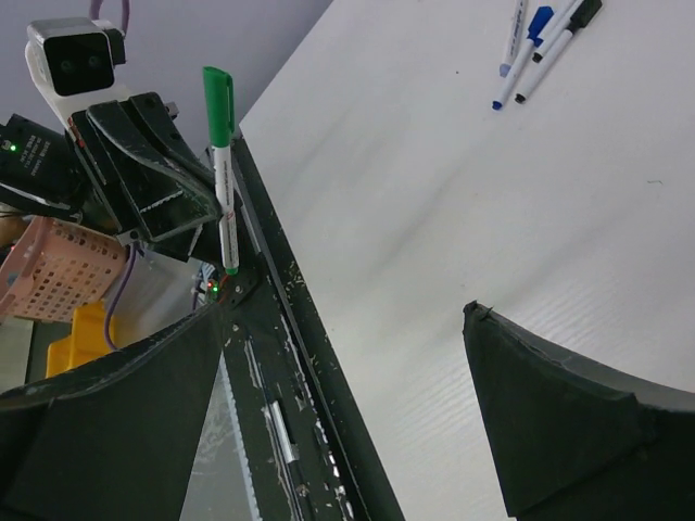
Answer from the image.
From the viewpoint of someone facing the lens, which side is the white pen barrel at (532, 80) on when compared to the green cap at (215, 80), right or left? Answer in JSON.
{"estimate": "left"}
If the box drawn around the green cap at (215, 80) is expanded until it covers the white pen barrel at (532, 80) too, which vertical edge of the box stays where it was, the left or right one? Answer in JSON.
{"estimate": "left"}
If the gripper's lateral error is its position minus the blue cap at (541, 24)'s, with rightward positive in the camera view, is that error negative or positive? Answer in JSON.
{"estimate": "negative"}
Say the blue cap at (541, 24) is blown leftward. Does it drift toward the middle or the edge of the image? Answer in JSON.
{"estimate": "the middle"}
